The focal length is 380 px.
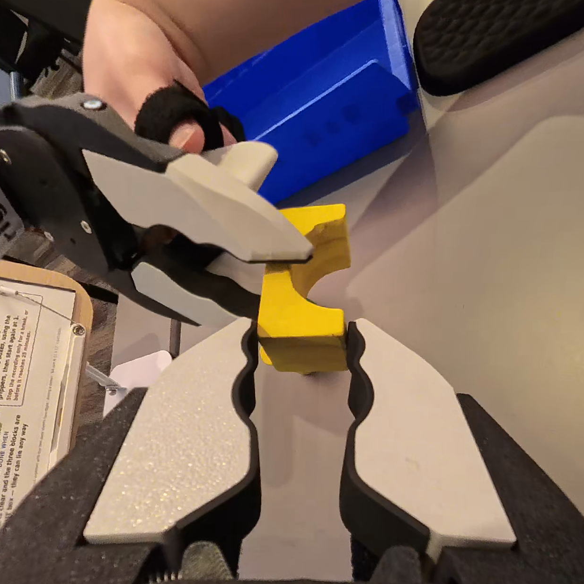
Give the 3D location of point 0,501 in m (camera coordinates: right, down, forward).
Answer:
(-0.276, 0.201, 0.347)

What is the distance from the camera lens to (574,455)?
244 mm

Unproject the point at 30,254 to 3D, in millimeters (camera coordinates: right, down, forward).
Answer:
(-2162, -275, 3328)

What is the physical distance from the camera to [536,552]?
0.054 m

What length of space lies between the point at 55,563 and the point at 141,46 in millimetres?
213

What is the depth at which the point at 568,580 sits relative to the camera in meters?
0.050

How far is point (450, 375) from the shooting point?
313 mm

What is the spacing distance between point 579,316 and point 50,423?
0.496m

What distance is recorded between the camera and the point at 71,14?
1.226 metres

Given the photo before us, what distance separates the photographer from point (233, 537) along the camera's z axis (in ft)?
0.224

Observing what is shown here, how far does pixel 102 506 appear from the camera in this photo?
62mm

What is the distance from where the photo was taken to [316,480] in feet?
1.145

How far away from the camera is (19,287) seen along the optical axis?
1.450 ft

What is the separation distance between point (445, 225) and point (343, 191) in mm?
135

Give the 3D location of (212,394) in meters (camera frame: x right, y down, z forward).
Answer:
(-0.019, 0.025, 0.090)
